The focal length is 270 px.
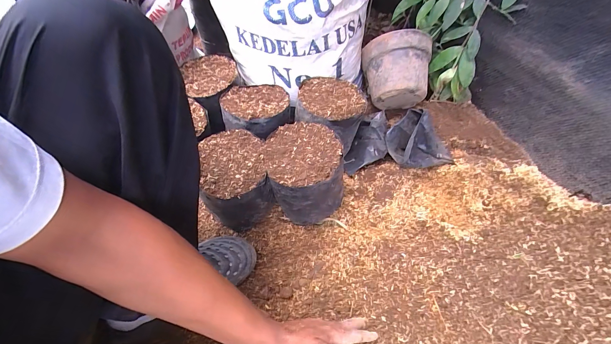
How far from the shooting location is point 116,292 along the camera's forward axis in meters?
0.254

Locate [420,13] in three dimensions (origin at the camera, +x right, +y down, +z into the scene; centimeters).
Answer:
(29.3, -40.2, 68.4)

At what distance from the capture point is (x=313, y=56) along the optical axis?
637 mm

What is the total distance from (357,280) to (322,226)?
0.135 metres

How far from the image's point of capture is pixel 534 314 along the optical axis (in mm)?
388

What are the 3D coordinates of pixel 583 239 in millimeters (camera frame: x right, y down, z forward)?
(467, 114, 452)

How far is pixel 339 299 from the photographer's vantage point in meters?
0.487

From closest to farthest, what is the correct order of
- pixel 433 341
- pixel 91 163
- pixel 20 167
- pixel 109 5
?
pixel 20 167 < pixel 109 5 < pixel 91 163 < pixel 433 341

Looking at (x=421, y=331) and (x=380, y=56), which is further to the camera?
(x=380, y=56)

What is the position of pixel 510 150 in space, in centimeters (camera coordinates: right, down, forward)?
(55.6, -5.7, 72.9)

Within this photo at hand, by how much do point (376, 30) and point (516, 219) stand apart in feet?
2.601

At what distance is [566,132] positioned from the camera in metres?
0.611

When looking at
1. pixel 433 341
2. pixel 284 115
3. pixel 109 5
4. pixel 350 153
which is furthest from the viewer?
pixel 350 153

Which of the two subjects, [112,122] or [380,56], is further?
[380,56]

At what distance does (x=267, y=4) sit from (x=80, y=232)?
0.550 m

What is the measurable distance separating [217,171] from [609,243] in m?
0.679

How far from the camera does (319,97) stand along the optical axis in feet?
1.991

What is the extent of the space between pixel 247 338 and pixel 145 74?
30.8 centimetres

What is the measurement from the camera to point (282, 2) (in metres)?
0.564

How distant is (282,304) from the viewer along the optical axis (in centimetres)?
50.9

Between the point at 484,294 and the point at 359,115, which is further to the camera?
the point at 359,115

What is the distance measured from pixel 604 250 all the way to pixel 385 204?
1.135 feet

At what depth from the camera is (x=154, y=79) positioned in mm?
260
